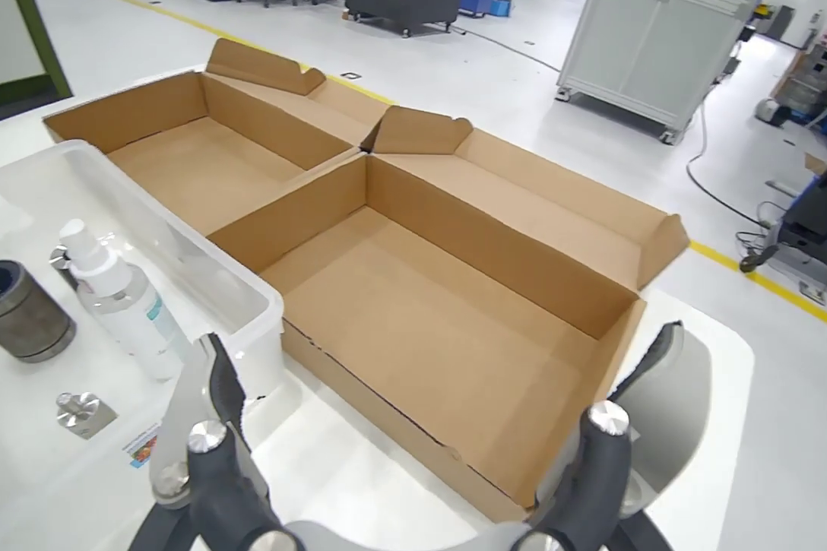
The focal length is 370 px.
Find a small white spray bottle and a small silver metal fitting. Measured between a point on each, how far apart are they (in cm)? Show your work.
Small white spray bottle: at (121, 296), depth ≈ 22.2 cm
Small silver metal fitting: at (86, 413), depth ≈ 22.7 cm
Gap across the image ≈ 8.2 cm
Depth gap = 22.7 - 22.2 = 0.5 cm
Distance = √(gap across the image² + depth gap²) = √(8.2² + 0.5²) = 8.2 cm
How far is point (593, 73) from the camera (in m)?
2.27
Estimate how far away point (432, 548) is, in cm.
23.3
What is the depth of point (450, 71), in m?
2.62
